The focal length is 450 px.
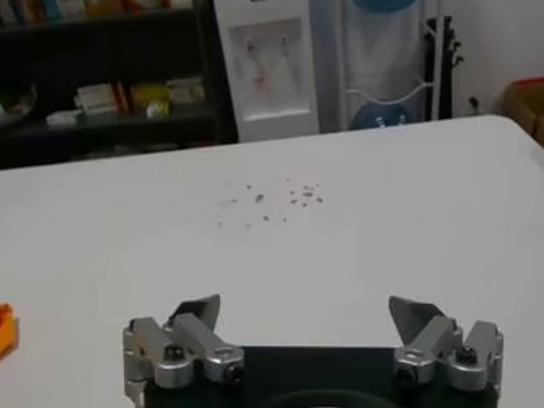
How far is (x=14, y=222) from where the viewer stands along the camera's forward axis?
54.4 centimetres

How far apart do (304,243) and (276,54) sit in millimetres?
1179

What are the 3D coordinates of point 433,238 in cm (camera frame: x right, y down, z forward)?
(15.2, 3.2, 41.3)

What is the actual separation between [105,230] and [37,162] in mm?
1820

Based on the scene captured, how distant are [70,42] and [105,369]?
1807 millimetres

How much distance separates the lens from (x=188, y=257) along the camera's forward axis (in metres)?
0.442

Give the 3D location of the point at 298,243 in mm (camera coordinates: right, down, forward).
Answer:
(27, 39, 435)

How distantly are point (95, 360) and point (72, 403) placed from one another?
37 millimetres

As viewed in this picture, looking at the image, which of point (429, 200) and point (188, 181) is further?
point (188, 181)

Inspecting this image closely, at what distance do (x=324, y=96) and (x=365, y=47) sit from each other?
253 millimetres

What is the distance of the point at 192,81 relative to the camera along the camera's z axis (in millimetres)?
1781

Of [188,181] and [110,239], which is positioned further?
[188,181]

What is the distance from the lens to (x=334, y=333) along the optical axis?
34.0 cm

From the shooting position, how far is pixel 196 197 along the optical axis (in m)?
0.534

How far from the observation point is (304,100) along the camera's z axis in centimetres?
157.1

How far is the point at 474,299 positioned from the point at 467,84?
1739mm

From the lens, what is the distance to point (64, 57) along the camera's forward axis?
6.091ft

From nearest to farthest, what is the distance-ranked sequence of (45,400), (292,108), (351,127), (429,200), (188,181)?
(45,400)
(429,200)
(188,181)
(292,108)
(351,127)

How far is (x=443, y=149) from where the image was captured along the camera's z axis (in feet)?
1.797

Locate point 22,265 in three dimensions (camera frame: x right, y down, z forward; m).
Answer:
(-0.259, 0.064, 0.470)

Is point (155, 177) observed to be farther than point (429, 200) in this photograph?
Yes

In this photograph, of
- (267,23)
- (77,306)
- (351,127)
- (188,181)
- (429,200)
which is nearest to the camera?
(77,306)

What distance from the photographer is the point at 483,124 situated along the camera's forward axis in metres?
0.586
